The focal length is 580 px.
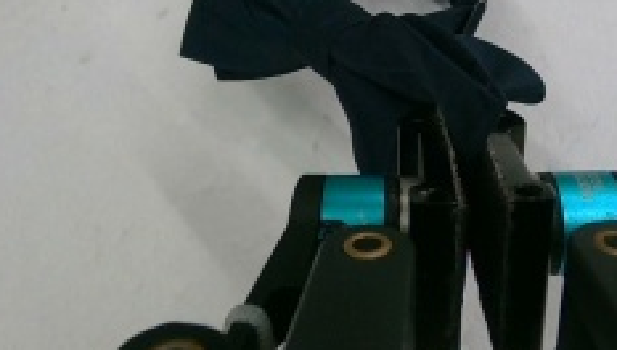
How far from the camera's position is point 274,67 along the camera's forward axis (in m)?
0.178

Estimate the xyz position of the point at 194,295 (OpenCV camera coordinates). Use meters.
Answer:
(-0.032, 0.034, 0.176)

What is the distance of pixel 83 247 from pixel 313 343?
6.01 inches

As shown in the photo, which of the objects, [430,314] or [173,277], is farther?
[173,277]

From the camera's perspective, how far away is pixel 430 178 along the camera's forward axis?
3.55 inches

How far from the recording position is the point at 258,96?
20.2cm

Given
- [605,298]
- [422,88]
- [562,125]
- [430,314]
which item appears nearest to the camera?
[605,298]

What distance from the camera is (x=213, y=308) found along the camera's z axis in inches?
6.80

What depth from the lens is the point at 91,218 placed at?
0.196 metres

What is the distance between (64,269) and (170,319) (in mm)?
41

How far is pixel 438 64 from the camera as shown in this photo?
0.110 m

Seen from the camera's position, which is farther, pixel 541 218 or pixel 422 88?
pixel 422 88

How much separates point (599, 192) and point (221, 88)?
151 mm

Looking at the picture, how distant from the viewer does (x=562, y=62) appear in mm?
178

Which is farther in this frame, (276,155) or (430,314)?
(276,155)

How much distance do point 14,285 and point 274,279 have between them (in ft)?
0.476

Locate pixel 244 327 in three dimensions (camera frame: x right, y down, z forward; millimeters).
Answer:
(-6, 16, 63)

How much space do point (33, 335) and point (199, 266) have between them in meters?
0.051

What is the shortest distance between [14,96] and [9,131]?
15 millimetres

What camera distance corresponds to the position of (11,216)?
0.671 ft

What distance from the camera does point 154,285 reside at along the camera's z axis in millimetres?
181

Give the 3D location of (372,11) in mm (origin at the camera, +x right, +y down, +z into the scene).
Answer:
(24, -61, 211)

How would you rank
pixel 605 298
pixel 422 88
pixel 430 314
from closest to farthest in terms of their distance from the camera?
pixel 605 298 → pixel 430 314 → pixel 422 88
